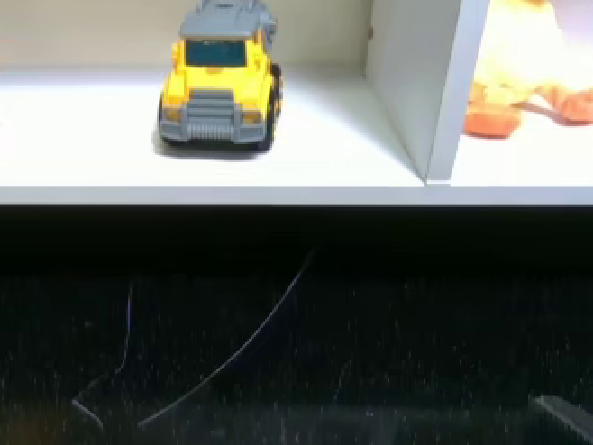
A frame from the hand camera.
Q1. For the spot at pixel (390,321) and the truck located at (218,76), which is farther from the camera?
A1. the spot at pixel (390,321)

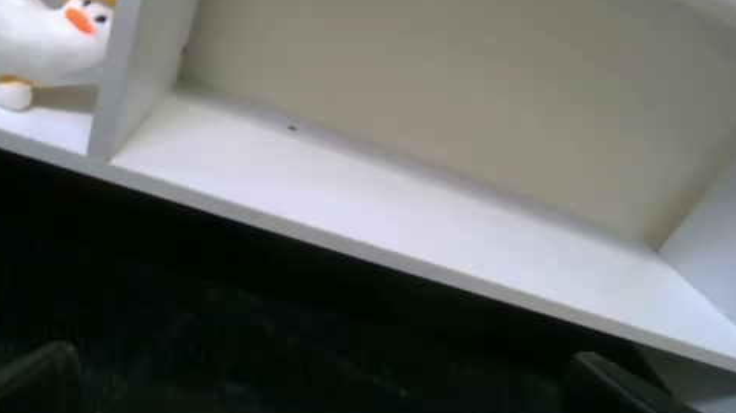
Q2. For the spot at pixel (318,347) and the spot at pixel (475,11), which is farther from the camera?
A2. the spot at pixel (475,11)

